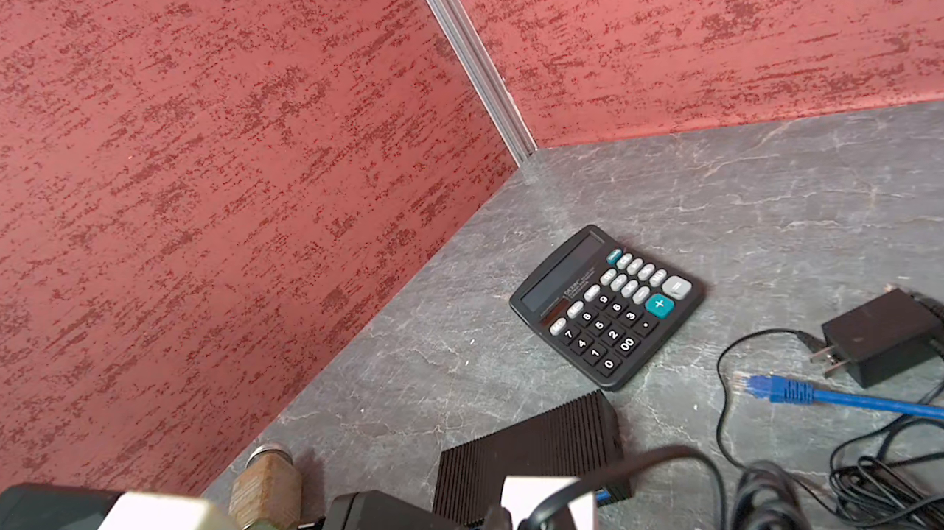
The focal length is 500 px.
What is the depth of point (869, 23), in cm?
46.6
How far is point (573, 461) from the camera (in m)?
0.329
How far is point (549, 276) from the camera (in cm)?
48.8
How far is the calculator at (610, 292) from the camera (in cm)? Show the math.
Real size ≈ 11.8 cm
Edges: (559, 352), (645, 253)
Apparent size = √((645 - 559)² + (352 - 253)²) = 131 px
Depth = focal length × real size / apparent size = 500 × 11.8 / 131 = 45.0 cm
